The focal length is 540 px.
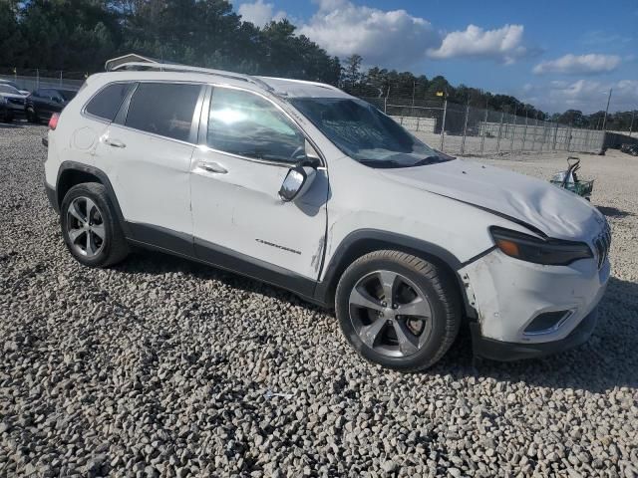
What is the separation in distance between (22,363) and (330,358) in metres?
1.89

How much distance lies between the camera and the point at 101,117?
474 centimetres

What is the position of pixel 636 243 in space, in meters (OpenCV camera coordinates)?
(4.35, 0.06, 7.38)

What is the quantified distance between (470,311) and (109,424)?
81.5 inches

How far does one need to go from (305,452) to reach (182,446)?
602mm

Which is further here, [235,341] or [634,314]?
[634,314]

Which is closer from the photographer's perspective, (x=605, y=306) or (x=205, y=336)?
(x=205, y=336)

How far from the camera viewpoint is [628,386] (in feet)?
11.2

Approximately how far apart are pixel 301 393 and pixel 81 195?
2827 mm

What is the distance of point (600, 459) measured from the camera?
2.71 m

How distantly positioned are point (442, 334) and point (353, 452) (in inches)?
35.8

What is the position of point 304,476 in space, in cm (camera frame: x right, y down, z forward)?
(-7, 110, 250)

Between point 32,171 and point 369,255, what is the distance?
335 inches

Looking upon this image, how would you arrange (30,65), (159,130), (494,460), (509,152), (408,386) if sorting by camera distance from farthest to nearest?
(30,65) → (509,152) → (159,130) → (408,386) → (494,460)

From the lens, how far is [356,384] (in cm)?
327

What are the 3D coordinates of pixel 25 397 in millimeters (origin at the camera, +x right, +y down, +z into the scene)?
(-1606, 870, 2951)

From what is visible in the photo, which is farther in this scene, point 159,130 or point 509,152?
point 509,152

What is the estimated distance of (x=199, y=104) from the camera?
13.8 ft

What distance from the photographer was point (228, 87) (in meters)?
4.16

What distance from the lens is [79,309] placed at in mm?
4023

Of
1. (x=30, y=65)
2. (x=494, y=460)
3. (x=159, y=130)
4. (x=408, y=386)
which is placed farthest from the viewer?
(x=30, y=65)

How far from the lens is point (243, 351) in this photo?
11.7 feet

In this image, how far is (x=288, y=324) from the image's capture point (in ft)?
13.1
